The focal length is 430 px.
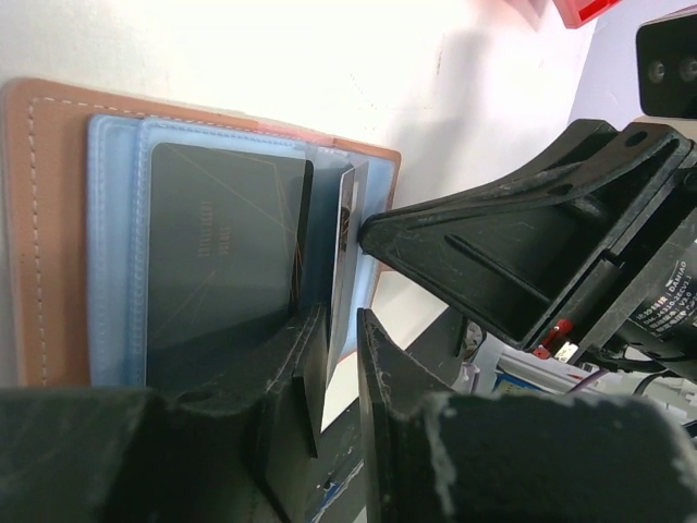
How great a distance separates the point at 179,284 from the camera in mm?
116

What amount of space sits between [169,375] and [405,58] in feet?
0.51

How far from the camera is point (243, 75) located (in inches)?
4.57

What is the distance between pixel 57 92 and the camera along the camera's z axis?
0.08 meters

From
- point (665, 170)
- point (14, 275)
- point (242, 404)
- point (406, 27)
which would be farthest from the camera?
point (406, 27)

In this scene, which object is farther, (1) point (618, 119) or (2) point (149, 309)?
(1) point (618, 119)

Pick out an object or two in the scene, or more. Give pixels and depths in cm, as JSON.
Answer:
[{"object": "dark card", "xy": [223, 262], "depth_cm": 12.7}]

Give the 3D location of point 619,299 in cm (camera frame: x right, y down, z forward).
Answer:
(10.5, 1.3, 16.7)

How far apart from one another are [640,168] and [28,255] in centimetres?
19.6

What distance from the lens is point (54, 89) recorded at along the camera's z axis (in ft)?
0.26

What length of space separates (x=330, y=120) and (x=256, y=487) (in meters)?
0.12

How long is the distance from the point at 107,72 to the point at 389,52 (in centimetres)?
11.8

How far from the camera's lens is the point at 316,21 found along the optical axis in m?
0.13

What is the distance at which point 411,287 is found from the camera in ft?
0.93

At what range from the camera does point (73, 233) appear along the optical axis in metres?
0.09

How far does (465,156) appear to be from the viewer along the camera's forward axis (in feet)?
0.95

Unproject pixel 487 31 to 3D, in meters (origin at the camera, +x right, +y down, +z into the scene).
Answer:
(0.081, -0.141, 0.254)

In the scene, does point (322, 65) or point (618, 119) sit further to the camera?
point (618, 119)
